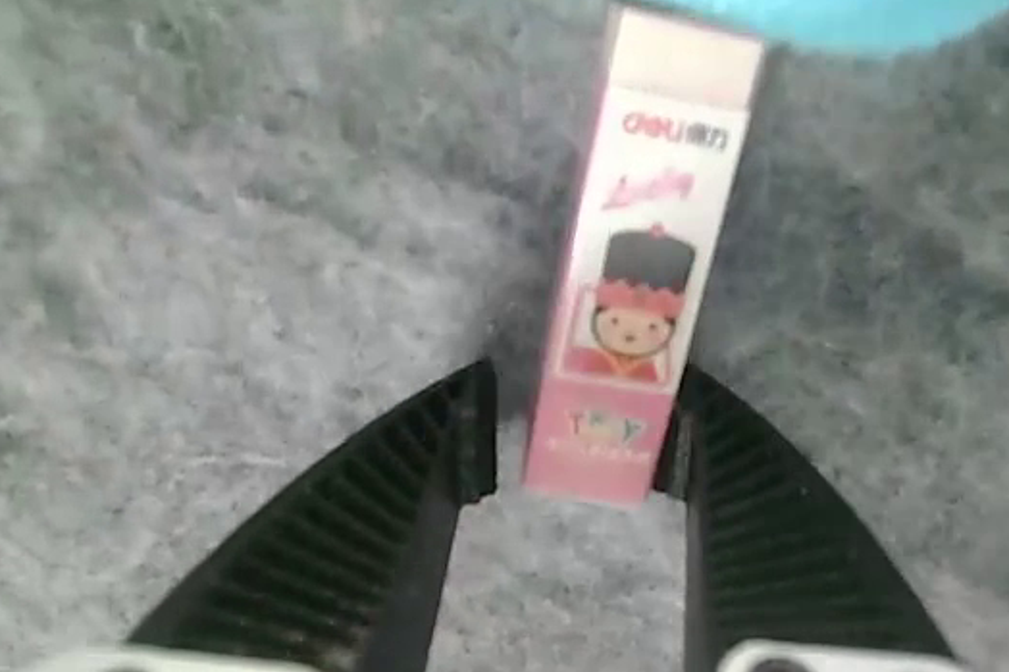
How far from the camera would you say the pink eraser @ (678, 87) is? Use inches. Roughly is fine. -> 4 inches.
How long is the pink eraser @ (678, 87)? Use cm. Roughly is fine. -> 6 centimeters.
